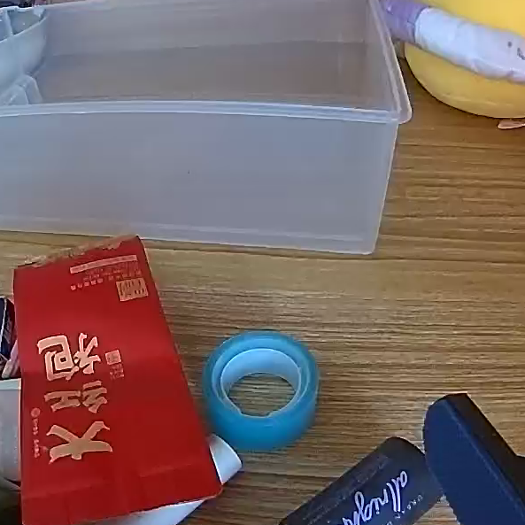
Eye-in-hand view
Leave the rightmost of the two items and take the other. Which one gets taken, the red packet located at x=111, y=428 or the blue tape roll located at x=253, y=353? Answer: the red packet
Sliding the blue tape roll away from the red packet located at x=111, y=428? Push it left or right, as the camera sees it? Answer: right
